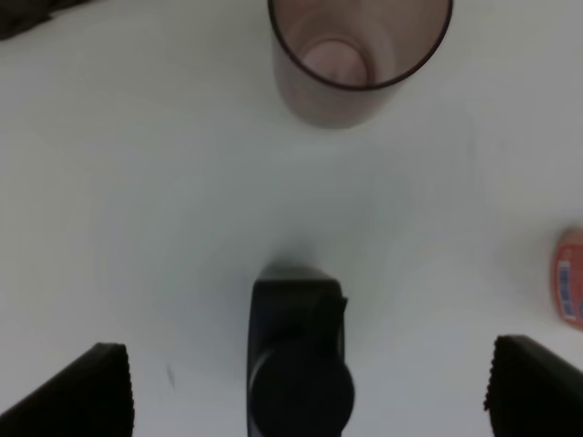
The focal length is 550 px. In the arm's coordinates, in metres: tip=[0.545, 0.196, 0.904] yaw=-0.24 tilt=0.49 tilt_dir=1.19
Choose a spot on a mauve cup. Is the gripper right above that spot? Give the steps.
Mauve cup: at (341, 50)
Where the gripper would land: (299, 336)
Offset right in the picture ≈ 0.032 m
Offset up in the picture ≈ 0.130 m
Picture right, in the arm's axes = (cos(yaw), sin(yaw)) = (cos(-0.24), sin(-0.24)) = (0.971, -0.238)
Picture up, in the arm's axes = (-sin(yaw), cos(yaw)) = (0.238, 0.971)
Move = offset right × picture right + offset up × picture up = 0.032 × (0.971, -0.238) + 0.130 × (0.238, 0.971) = (0.062, 0.119) m
Goal = tip + move = (0.545, 0.196) + (0.062, 0.119) = (0.607, 0.315) m
Length of the move = √(0.062² + 0.119²) = 0.134 m
Lined up (within 0.02 m)? 0.134 ≥ 0.02, so no
